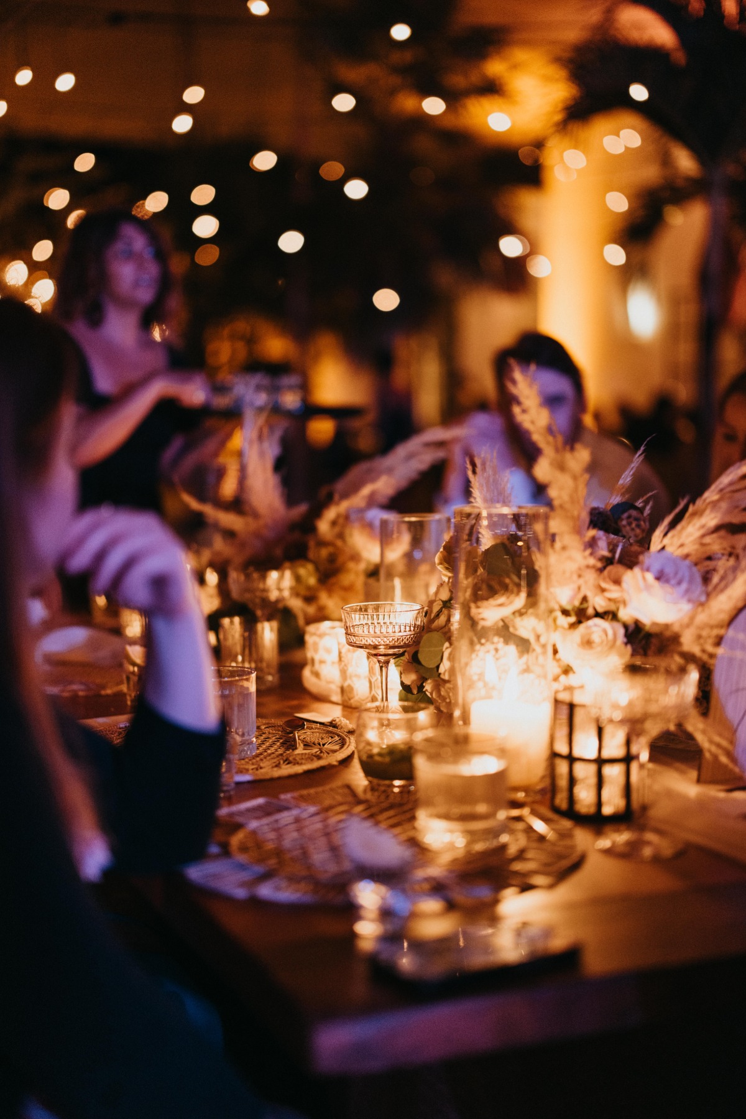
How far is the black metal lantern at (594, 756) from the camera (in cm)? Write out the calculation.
Edge pixels: (570, 691), (570, 817)
Actual size ≈ 12.9 cm
Size in the image = 817 - 691 = 126 px
Focal length ≈ 1050 px
Depth = focal length × actual size / size in the image = 1050 × 12.9 / 126 = 107.5 cm
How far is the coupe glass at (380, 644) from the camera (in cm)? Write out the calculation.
Edge pixels: (383, 601), (383, 713)
Actual size ≈ 14.2 cm
Size in the image = 713 - 601 = 112 px
Depth = focal length × actual size / size in the image = 1050 × 14.2 / 112 = 133.1 cm
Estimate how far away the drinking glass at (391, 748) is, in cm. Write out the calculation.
Edge pixels: (389, 703), (389, 793)
Actual size ≈ 9.6 cm
Size in the image = 793 - 703 = 90 px
Depth = focal length × actual size / size in the image = 1050 × 9.6 / 90 = 112.0 cm
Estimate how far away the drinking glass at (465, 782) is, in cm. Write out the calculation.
Edge pixels: (462, 727), (463, 852)
Actual size ≈ 11.4 cm
Size in the image = √((463 - 462)² + (852 - 727)²) = 125 px
Depth = focal length × actual size / size in the image = 1050 × 11.4 / 125 = 95.8 cm
